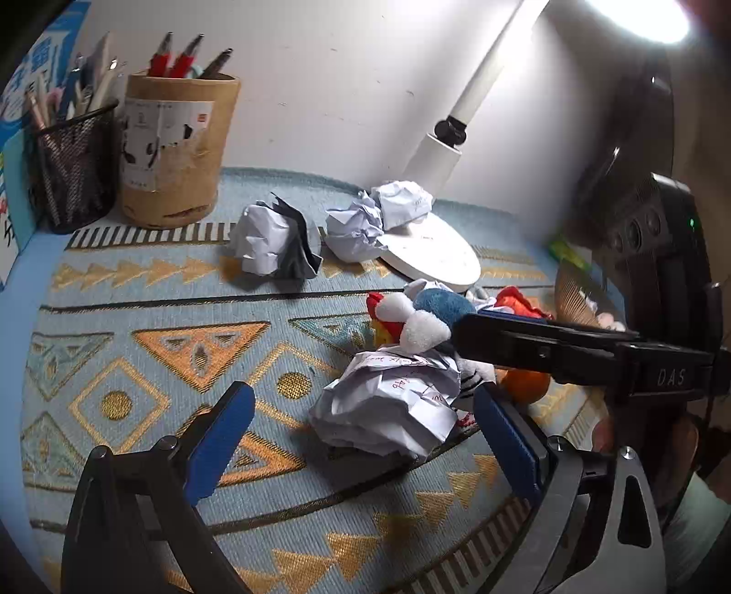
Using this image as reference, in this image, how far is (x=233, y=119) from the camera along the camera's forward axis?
0.691 feet

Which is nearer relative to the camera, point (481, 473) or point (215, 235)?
point (481, 473)

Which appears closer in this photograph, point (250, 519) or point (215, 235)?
point (250, 519)

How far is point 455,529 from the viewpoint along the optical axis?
115 mm

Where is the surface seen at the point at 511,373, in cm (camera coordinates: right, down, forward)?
(12.3, 5.7, 20.5)

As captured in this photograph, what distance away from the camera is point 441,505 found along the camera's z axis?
125 millimetres

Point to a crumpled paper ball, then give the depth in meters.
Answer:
(389,407), 0.099 meters

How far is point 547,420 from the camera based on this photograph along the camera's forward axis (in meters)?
0.204

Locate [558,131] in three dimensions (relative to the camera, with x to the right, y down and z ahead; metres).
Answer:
(0.372, -0.331, 0.360)

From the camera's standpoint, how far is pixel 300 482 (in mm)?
111

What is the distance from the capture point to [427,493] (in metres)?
0.128

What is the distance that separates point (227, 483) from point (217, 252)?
157mm

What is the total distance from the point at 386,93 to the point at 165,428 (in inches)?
13.80

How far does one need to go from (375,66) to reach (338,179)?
5.80 inches

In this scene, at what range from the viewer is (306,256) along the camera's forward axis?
0.572 feet

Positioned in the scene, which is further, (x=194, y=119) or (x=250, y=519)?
(x=194, y=119)

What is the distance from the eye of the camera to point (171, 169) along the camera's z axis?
14.7 centimetres

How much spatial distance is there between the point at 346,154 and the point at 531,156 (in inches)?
14.07

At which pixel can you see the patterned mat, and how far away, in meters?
[151,347], 0.121 meters

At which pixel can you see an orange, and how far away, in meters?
(526,384), 0.192 meters
